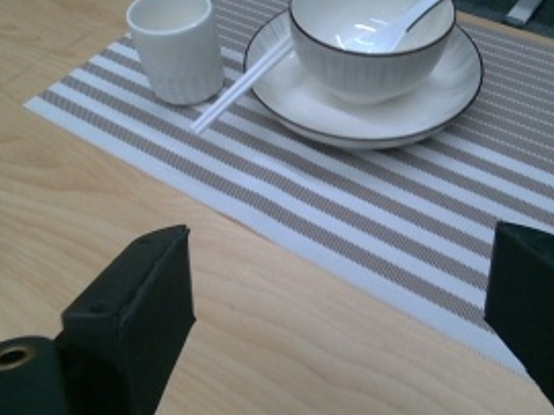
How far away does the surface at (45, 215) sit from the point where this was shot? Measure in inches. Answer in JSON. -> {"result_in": 12}
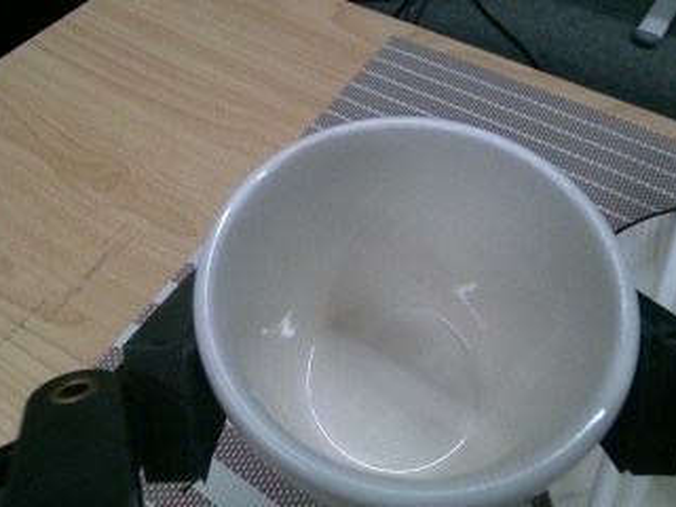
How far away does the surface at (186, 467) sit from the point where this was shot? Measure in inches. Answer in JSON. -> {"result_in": 3}
